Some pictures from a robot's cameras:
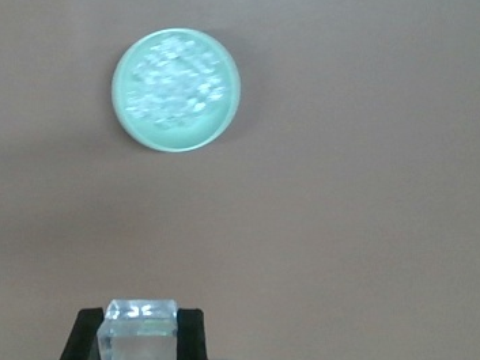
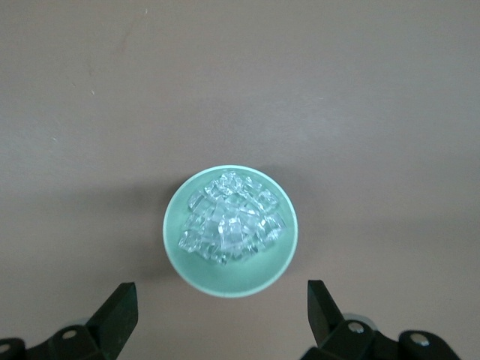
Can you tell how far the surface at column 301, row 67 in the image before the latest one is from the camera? ~62.5 cm
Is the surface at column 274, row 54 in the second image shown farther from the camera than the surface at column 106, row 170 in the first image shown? no
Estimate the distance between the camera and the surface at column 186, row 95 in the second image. ~32.4 cm
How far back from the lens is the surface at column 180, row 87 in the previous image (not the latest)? ~58.5 cm
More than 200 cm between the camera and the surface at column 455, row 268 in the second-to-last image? no
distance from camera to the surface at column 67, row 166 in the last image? ~32.9 cm
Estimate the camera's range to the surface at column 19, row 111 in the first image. ~59.0 cm
